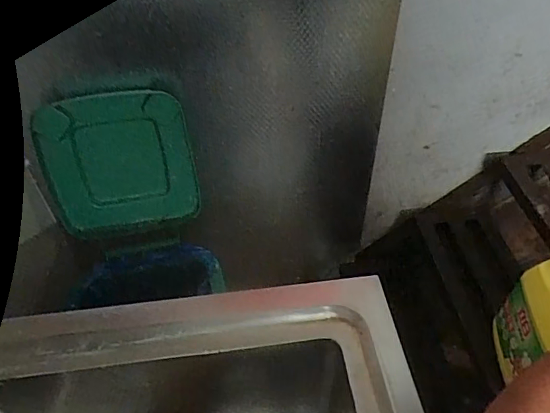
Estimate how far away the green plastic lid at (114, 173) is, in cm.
103.5
